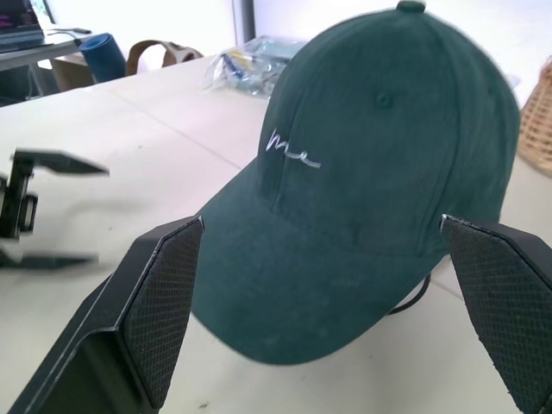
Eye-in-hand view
(1) What is the distance between point column 28, row 208 and the cap @ column 371, row 182, measured point to point?
A: 296 millimetres
B: 611 millimetres
Solution: A
(2) So how far is point column 427, row 183 from point column 267, row 301?
A: 99 millimetres
B: 189 millimetres
Solution: A
(3) Which is further off, point column 480, row 291 or point column 427, row 183?
A: point column 427, row 183
B: point column 480, row 291
Solution: A
(4) Which is nearer to the camera, would you say: the cap @ column 371, row 182 or point column 28, row 208?
A: point column 28, row 208
B: the cap @ column 371, row 182
Solution: B
(5) What's the z-distance of point column 310, row 139 from the camera?
A: 191 millimetres
B: 371 millimetres
C: 98 millimetres
Solution: A
(6) Is point column 337, row 178 nearer than 300 millimetres to the camera or not?
A: No
B: Yes
Solution: B
